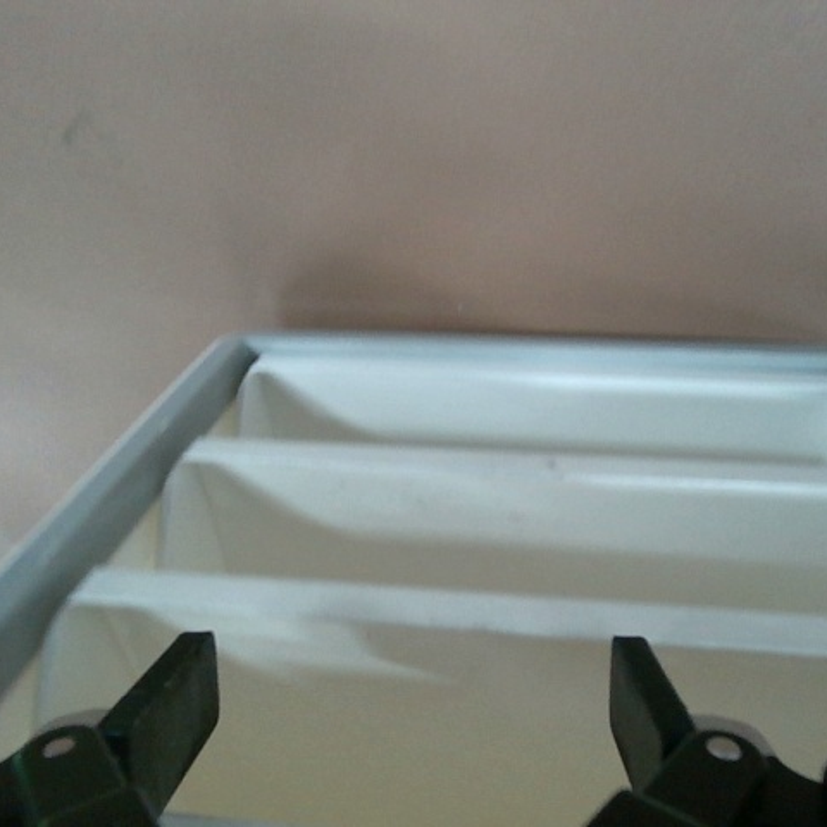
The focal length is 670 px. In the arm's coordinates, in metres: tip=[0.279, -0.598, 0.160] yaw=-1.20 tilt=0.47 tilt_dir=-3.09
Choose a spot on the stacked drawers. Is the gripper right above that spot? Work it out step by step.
Stacked drawers: pixel (521, 500)
Spot straight below the gripper: (421, 645)
Gap right in the image ≈ 0.022 m
Gap up in the image ≈ -0.002 m
Image right, in the arm's axes = (cos(yaw), sin(yaw)) = (cos(-1.20), sin(-1.20)) = (0.362, -0.932)
Image up, in the arm's axes = (-sin(yaw), cos(yaw)) = (0.932, 0.362)
Move = gap right × image right + gap up × image up = 0.022 × (0.362, -0.932) + (-0.002) × (0.932, 0.362) = (0.006, -0.021) m
Goal = tip + move = (0.279, -0.598) + (0.006, -0.021) = (0.285, -0.619) m
Length of the move = √(0.006² + (-0.021)²) = 0.022 m
Lined up (within 0.02 m)? 0.022 ≥ 0.02, so no
